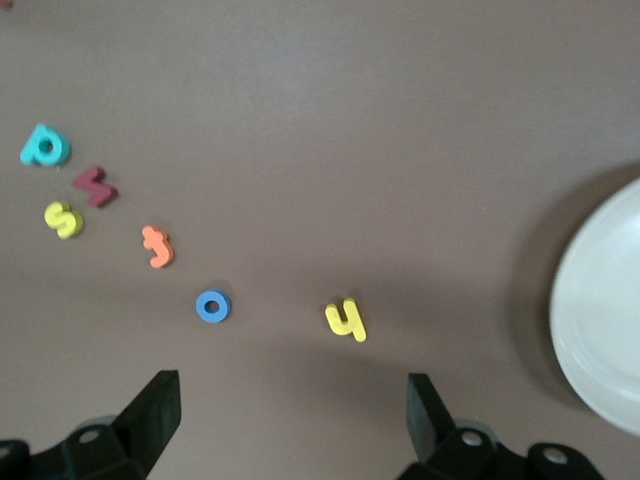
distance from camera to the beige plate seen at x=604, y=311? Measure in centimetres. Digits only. 28.0
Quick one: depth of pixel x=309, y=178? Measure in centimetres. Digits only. 28.2
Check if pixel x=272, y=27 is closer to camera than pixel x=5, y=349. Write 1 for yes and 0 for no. 1
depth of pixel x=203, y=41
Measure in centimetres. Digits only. 27.0
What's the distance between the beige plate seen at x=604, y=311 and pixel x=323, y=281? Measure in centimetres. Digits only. 20.7
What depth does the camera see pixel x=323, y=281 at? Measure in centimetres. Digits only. 29.4
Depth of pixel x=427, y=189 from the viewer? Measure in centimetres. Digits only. 27.8
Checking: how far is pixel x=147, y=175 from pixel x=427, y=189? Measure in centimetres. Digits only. 20.7
